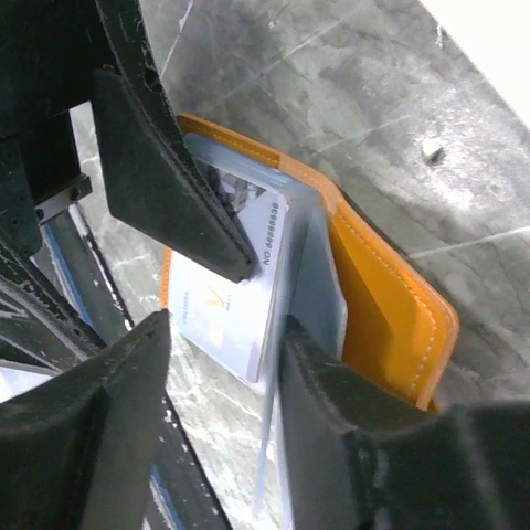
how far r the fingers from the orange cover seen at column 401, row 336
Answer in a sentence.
From the end effector fingertips to the orange cover seen at column 401, row 336 it is 0.053 metres.
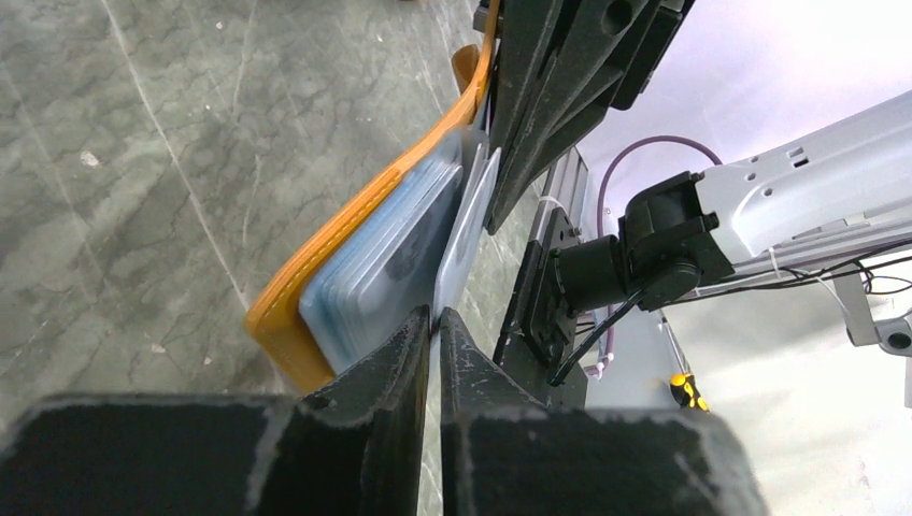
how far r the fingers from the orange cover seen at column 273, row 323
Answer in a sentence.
From the end effector fingertips to the orange cover seen at column 273, row 323 it is 0.054 metres.
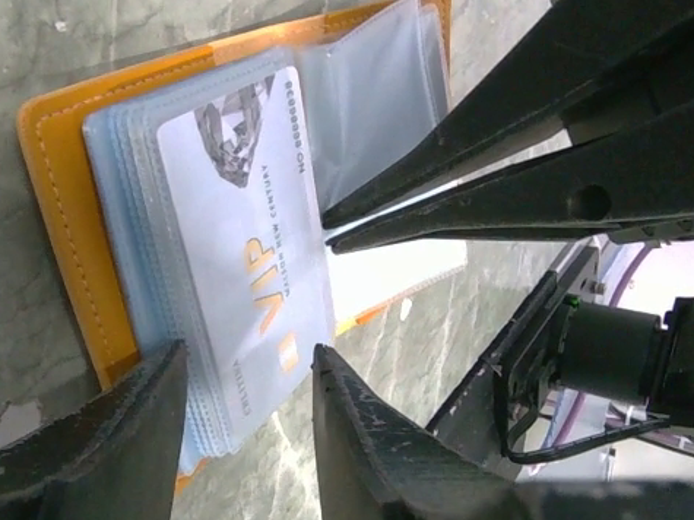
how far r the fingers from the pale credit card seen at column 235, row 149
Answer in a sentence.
From the end effector fingertips to the pale credit card seen at column 235, row 149 it is 0.049 metres.
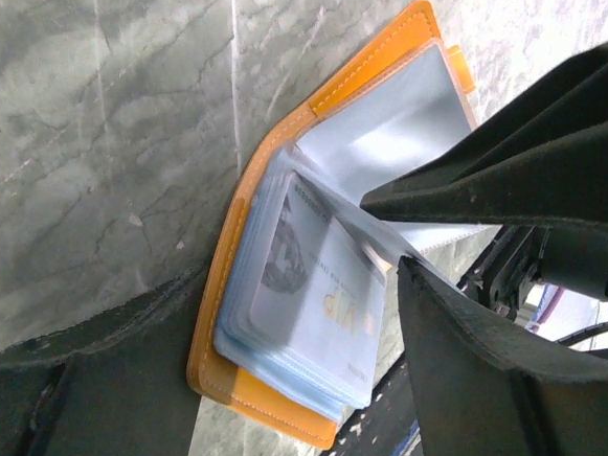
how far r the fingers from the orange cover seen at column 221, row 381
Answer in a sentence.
From the end effector fingertips to the orange cover seen at column 221, row 381 it is 0.045 metres.
